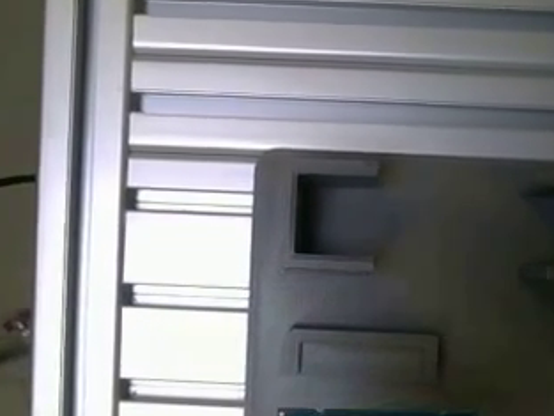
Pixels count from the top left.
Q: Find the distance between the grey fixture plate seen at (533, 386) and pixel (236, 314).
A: about 0.124 m
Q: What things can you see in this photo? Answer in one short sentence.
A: There is a dark grey plate with raised shapes, a slotted silver metal surface with a frame rail on the left, and a bit of thin black cable at the left edge.
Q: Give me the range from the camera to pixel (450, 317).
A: about 0.274 m
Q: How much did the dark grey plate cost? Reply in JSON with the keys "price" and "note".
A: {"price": null, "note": "The photo can't show what the plate cost."}
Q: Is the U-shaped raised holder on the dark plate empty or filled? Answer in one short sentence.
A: The U-shaped holder looks empty.
